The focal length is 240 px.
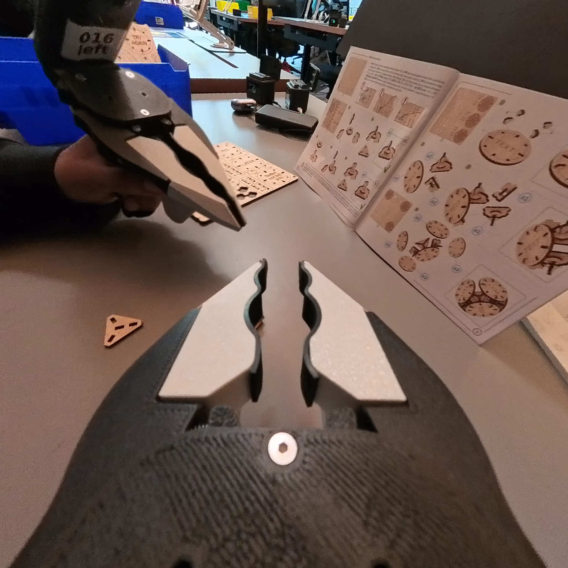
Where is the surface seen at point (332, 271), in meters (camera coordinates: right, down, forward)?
(0.053, -0.014, 0.262)

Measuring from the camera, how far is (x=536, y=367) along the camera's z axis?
0.21m

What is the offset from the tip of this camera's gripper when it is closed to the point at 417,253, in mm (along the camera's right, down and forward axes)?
(141, -18, 99)

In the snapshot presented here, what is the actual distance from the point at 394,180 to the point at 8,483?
1.260ft

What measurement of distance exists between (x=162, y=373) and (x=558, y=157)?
11.06 inches

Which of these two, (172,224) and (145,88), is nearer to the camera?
(145,88)

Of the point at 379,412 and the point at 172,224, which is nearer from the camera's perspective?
the point at 379,412

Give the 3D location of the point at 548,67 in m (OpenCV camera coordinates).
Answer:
(0.207, -0.169, 0.187)

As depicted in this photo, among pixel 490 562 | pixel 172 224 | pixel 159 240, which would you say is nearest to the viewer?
pixel 490 562

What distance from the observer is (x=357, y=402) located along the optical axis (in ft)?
0.21

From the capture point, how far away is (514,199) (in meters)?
0.19

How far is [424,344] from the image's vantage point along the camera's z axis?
213 millimetres

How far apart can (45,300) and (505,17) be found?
18.51 inches

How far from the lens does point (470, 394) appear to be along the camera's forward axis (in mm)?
186

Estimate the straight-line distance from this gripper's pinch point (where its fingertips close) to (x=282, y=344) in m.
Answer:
0.08

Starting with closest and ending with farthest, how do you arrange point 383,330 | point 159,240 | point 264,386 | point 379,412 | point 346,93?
point 379,412 < point 383,330 < point 264,386 < point 159,240 < point 346,93

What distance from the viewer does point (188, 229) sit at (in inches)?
11.33

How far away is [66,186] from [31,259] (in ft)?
0.27

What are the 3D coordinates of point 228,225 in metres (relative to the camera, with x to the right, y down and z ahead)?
(-0.049, -0.052, 0.212)

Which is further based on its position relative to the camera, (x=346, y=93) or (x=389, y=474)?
(x=346, y=93)

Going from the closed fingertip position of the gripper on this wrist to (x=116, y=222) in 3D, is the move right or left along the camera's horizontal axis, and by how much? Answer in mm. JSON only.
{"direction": "left", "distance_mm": 200}

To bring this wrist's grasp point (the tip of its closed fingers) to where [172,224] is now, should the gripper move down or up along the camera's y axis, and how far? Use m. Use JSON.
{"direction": "up", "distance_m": 0.059}

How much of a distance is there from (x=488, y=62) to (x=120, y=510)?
36.4 centimetres

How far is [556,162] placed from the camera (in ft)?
0.57

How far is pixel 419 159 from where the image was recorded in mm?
245

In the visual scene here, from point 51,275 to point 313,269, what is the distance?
258mm

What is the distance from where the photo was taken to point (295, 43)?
3.47m
